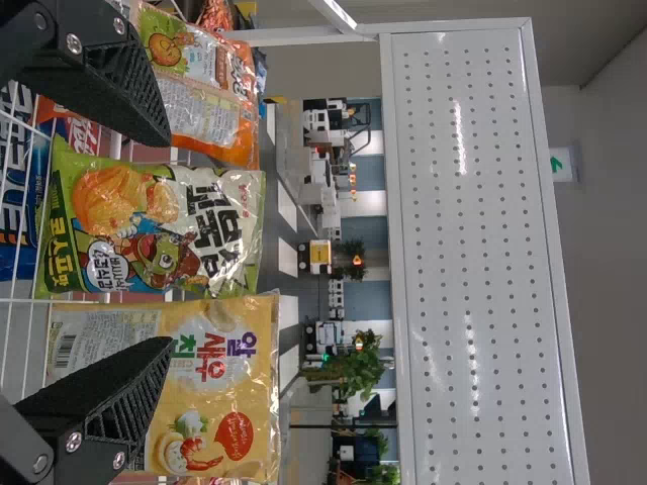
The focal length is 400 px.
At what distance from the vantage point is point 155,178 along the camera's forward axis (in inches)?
16.26

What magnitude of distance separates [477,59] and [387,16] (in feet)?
5.198

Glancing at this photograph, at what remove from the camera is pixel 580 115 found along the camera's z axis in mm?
2286

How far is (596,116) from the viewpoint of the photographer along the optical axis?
2.180 metres

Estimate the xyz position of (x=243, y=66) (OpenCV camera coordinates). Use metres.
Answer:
(-0.105, -0.217, 0.493)

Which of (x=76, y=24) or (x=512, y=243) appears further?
(x=512, y=243)

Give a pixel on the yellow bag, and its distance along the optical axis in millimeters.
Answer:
[227,388], 384 millimeters

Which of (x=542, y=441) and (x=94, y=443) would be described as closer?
(x=94, y=443)

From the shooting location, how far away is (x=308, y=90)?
2415 millimetres

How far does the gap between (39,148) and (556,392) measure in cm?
60.1

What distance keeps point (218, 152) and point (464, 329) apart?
1.131 ft

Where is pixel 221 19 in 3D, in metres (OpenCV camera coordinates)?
(-0.353, -0.736, 1.315)

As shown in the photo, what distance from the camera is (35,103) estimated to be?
0.411m

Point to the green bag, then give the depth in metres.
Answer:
[153, 227], 0.403 metres

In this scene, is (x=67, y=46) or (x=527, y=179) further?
(x=527, y=179)

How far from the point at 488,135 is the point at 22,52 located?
466mm

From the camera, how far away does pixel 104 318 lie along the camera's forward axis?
1.276ft

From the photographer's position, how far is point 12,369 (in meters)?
0.379

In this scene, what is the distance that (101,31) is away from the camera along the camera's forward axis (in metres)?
0.110
